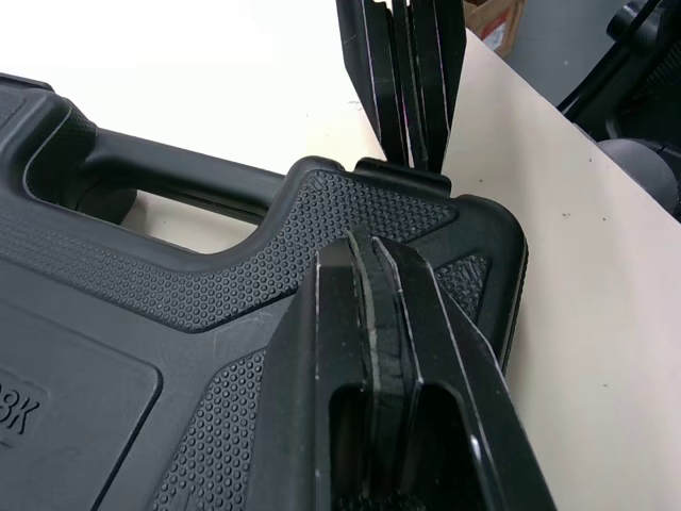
Q1. So how far away from us is pixel (x=9, y=196) in this picture (centimeters)? Number only.
A1. 12.6

Q2. Give me the depth of pixel (x=34, y=302). Use centimeters. Number only.
A2. 10.9

Q3. I want to know how far pixel (x=608, y=229) is from the carry handle @ (x=161, y=186). Use centimeters. Number only.
A3. 16.5

Q4. Can you tell how far pixel (x=331, y=298) is from the camera (centimeters)? Number only.
A4. 6.5

Q5. which one closer to camera, the carry handle @ (x=161, y=186) or pixel (x=289, y=179)?
A5. pixel (x=289, y=179)

